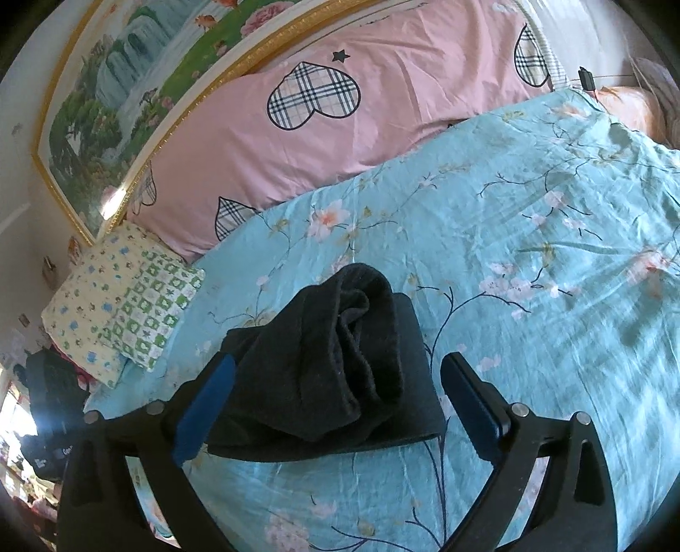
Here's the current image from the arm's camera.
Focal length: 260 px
**What's the camera's distance to the spot at pixel (481, 295)? Use a full sentence.**
Seen from the camera, the spot at pixel (481, 295) lies at a depth of 8.0 in.

**Please report the distance between the lens and the spot at pixel (342, 403). Use a full sentence.**
The spot at pixel (342, 403) appears at a camera distance of 4.8 in.

**depth check: the spot at pixel (353, 316) beyond the spot at pixel (158, 184)?**
No

**Compute the depth of the spot at pixel (264, 436) in camera coordinates. Tell me briefly.**
The depth of the spot at pixel (264, 436) is 6.5 in.

**In this picture, how far from the camera is the spot at pixel (170, 172)? Use a full sentence.**
Along the camera's viewing axis, the spot at pixel (170, 172) is 23.1 in out.

**Less than 14 in from the camera: is that where the spot at pixel (225, 435) is?**
Yes

**distance from the spot at pixel (264, 436) to the spot at pixel (158, 184)? Use a full sentence.**
In the real scene, the spot at pixel (264, 436) and the spot at pixel (158, 184) are separated by 30.1 in, point to point.

